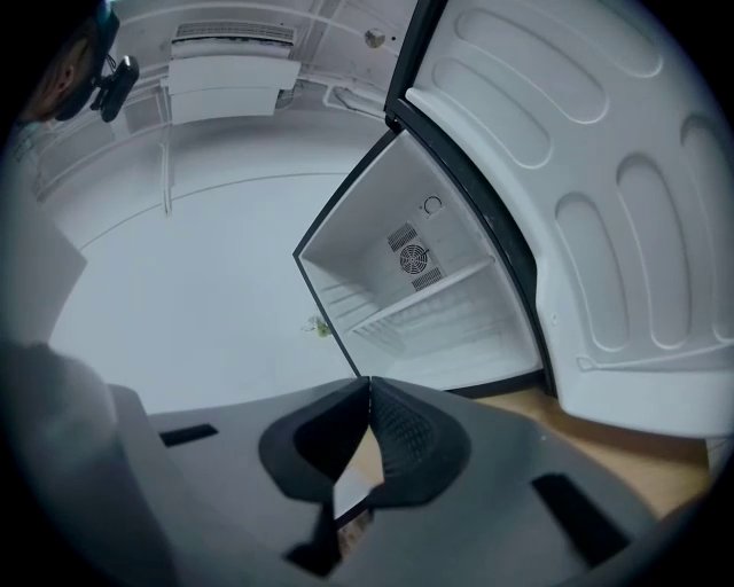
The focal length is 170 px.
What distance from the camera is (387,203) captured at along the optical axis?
37.1 centimetres

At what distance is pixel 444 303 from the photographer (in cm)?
45.3

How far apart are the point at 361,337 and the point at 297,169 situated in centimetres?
143.3

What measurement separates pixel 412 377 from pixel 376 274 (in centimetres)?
32.2

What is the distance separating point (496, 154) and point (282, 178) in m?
1.422

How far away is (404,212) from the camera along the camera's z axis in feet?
1.418

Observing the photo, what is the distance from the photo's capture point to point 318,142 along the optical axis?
1.361m

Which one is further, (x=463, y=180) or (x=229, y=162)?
(x=229, y=162)

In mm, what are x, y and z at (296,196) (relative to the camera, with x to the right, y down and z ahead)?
(-520, -697, 1068)

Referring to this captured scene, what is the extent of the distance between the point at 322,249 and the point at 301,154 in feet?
4.739

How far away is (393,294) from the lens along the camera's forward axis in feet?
1.760

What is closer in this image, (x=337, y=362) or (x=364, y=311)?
(x=364, y=311)

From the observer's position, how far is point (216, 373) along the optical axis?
593 millimetres

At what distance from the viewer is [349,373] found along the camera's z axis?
2.872 ft

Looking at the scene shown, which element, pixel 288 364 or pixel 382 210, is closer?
pixel 382 210

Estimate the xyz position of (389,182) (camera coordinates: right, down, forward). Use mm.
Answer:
(38, -222, 305)

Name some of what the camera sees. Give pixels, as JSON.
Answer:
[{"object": "shelf", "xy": [430, 291]}]

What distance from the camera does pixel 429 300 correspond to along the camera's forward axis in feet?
1.568
